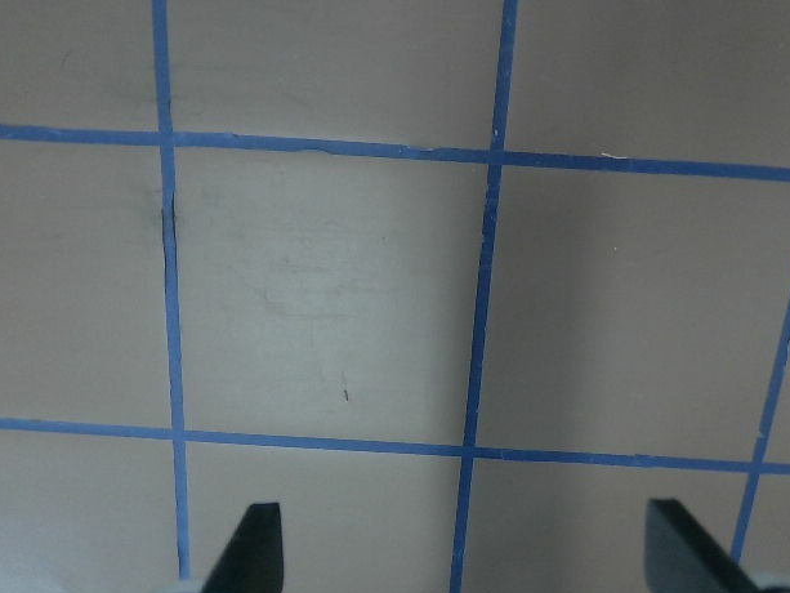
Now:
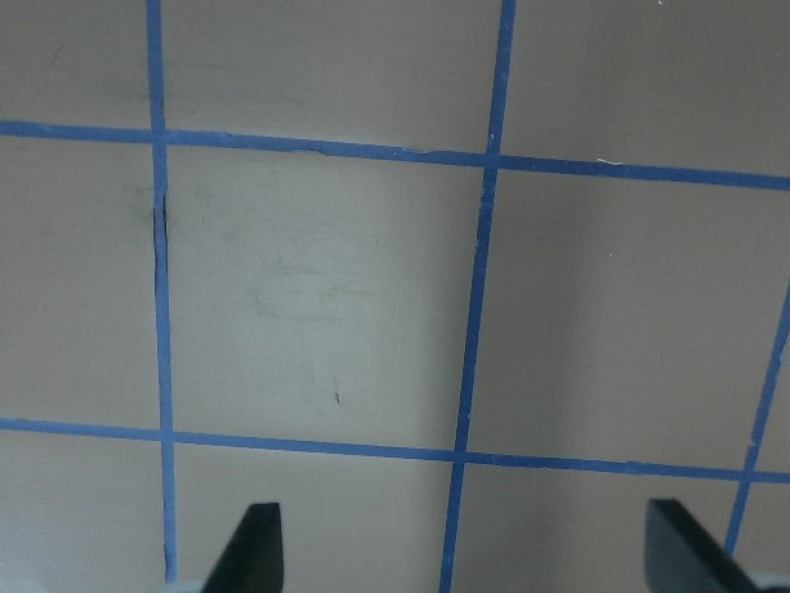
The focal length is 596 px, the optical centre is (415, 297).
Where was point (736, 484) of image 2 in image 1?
[745, 475]
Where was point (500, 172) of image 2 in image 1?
[504, 168]
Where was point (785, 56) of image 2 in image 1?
[787, 47]
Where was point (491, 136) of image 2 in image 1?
[495, 132]
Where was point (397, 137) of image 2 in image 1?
[402, 135]
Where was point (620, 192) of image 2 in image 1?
[624, 186]
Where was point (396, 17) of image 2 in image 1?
[399, 16]
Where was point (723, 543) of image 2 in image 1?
[731, 537]
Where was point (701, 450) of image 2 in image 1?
[710, 442]
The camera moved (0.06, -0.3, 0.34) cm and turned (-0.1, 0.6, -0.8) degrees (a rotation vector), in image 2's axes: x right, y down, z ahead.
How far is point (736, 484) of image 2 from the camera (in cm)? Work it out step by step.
In image 1: (745, 475)
Lens distortion: small
Corrected for the turn = (745, 475) rotated by (0.1, -0.6, 0.8) degrees = (734, 477)
Shift in y = 477 - 484 = -7 px, too small to triangulate
Estimated depth ~ 49.6 cm
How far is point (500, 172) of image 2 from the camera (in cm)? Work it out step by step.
In image 1: (504, 168)
Lens distortion: small
Corrected for the turn = (504, 168) rotated by (0.1, -0.6, 0.8) degrees = (499, 168)
Shift in y = 168 - 172 = -4 px, too small to triangulate
Estimated depth ~ 43.2 cm
